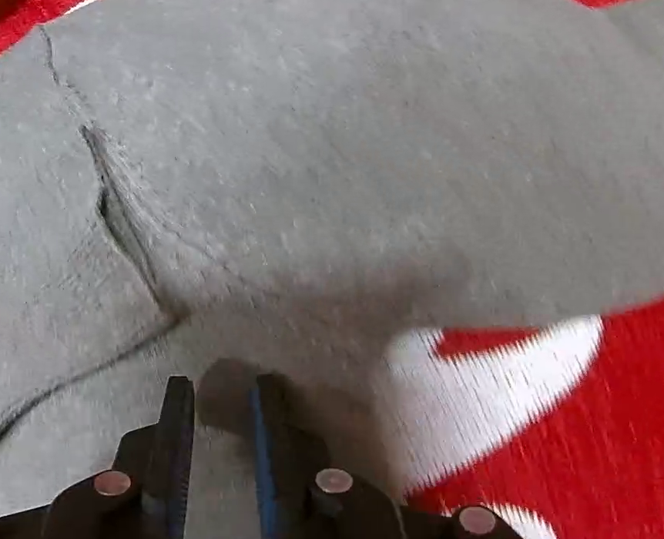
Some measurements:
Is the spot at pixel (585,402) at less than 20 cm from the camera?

yes

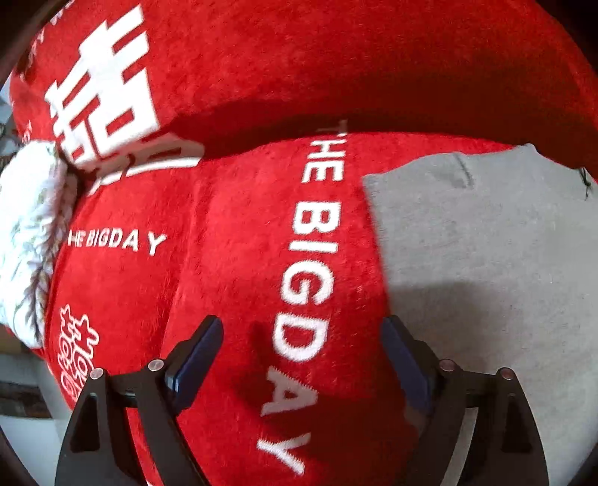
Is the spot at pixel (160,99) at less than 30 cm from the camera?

yes

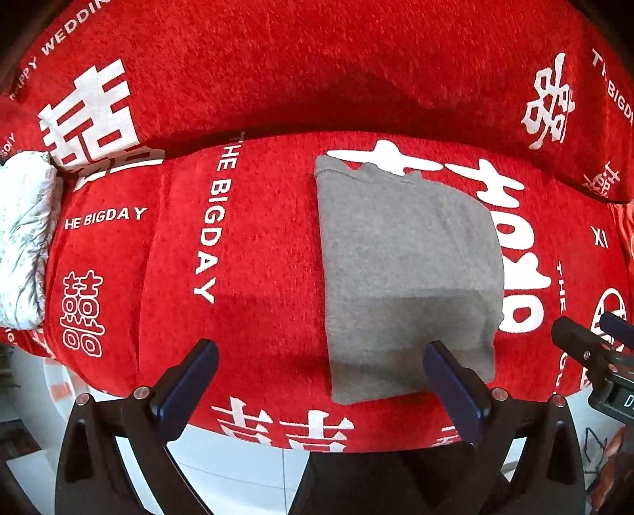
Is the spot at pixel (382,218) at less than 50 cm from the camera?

yes

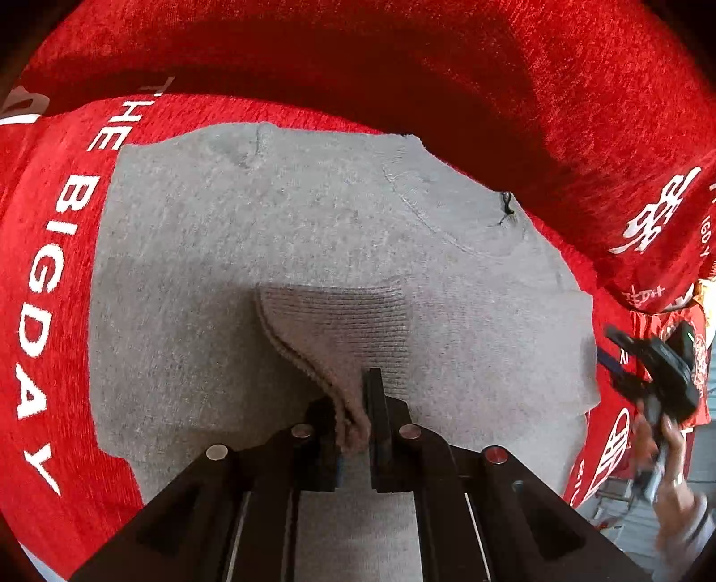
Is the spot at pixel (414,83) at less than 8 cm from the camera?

no

